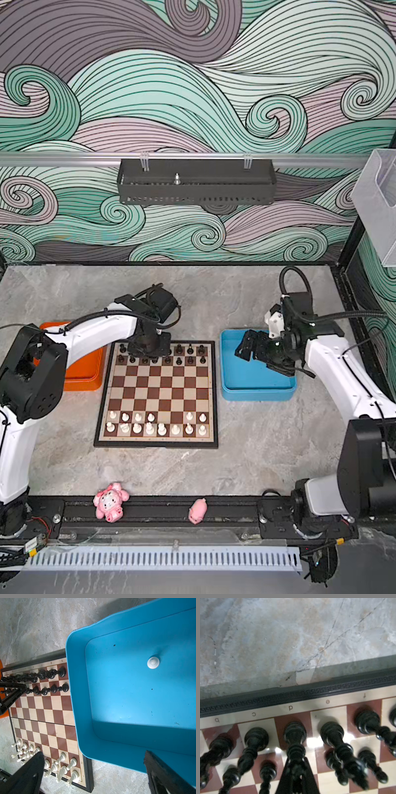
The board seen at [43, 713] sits 0.22 m from the gripper's fingertips.
